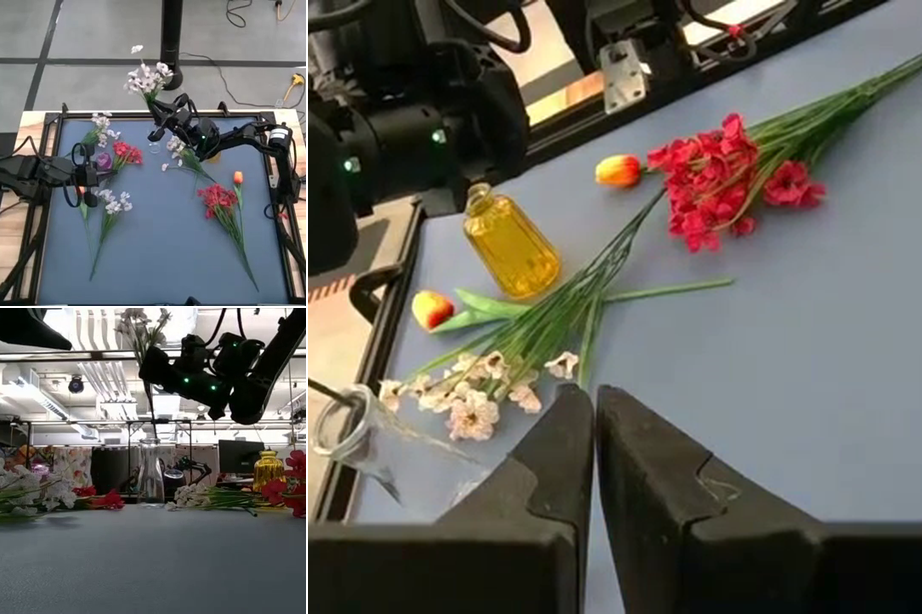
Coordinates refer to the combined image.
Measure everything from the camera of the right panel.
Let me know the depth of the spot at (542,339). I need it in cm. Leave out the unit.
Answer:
45
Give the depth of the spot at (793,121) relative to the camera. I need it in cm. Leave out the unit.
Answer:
47
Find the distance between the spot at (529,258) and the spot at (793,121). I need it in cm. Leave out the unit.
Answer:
25
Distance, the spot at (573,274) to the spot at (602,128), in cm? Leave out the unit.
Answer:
23
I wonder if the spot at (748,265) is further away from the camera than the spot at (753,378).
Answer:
yes
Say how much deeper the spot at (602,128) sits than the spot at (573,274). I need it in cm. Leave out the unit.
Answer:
14
